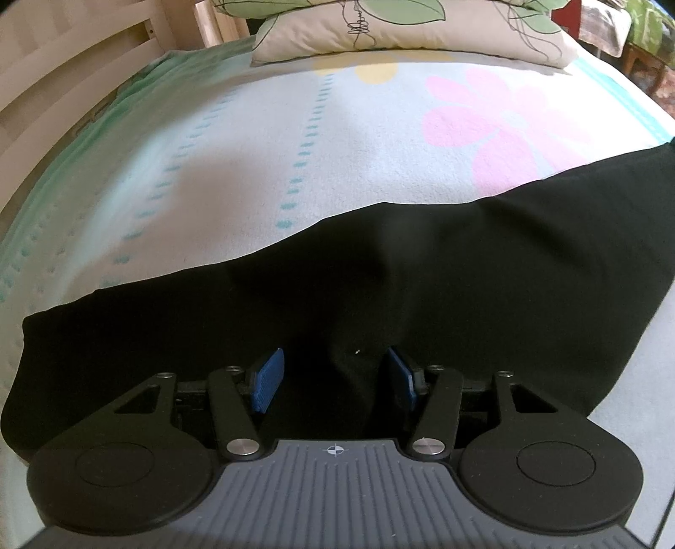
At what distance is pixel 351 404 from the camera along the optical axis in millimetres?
126

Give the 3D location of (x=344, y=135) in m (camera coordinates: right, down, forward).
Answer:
(0.010, -0.125, 0.272)

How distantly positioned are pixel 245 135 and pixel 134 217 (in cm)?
14.3

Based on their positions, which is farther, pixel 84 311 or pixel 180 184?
pixel 180 184

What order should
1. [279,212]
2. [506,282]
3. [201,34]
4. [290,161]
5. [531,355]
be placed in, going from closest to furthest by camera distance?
1. [531,355]
2. [506,282]
3. [279,212]
4. [290,161]
5. [201,34]

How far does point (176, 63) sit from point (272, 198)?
2.488 ft

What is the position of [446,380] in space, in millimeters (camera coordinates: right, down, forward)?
(34, 33, 86)

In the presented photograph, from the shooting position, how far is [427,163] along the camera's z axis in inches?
9.16

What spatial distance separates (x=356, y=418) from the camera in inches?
4.82

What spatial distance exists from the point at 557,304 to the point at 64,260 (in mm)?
419

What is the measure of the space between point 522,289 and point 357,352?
0.093 metres

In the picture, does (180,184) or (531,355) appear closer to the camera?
(531,355)

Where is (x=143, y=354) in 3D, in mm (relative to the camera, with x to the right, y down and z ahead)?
(-97, 43, 135)

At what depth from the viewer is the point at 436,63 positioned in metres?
0.373

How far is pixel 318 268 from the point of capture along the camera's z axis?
0.156 m

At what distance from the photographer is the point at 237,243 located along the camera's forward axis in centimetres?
21.0

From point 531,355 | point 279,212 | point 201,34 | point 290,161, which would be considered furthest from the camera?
point 201,34

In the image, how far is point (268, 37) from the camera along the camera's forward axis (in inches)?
16.30

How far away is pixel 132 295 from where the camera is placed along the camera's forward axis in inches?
5.74

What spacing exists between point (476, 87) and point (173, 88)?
566 mm

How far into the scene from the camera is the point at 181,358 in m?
0.135

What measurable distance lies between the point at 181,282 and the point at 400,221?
4.97 inches
